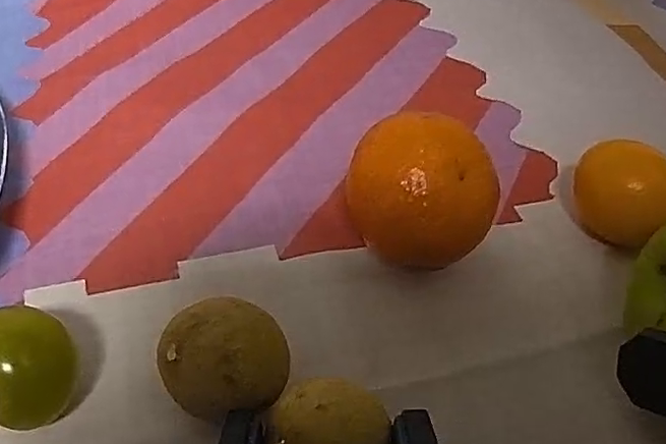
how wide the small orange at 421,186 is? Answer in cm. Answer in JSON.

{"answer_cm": 3.9}

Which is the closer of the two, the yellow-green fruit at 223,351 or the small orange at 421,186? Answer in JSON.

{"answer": "yellow-green fruit"}

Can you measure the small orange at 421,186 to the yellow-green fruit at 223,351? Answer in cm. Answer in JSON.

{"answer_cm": 6.2}

